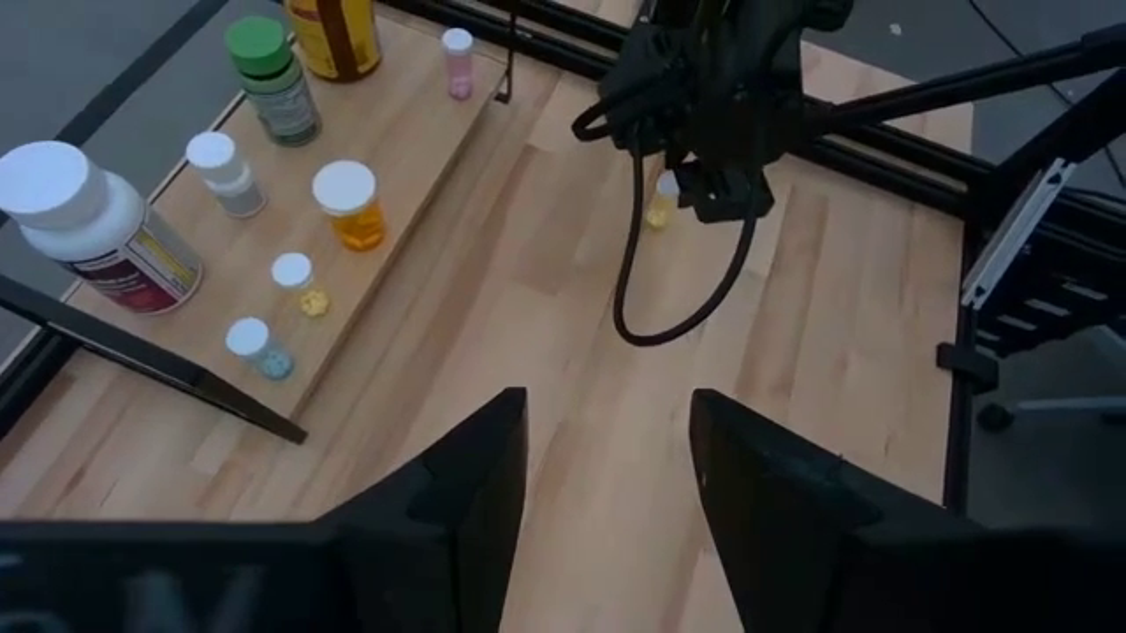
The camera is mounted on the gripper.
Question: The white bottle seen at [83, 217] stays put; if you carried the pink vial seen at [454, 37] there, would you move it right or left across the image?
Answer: Left

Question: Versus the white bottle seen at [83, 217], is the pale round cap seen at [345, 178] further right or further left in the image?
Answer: Right

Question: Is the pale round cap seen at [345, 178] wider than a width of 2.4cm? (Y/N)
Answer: Y

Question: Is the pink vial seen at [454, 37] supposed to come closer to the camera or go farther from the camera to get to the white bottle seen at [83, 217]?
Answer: Closer

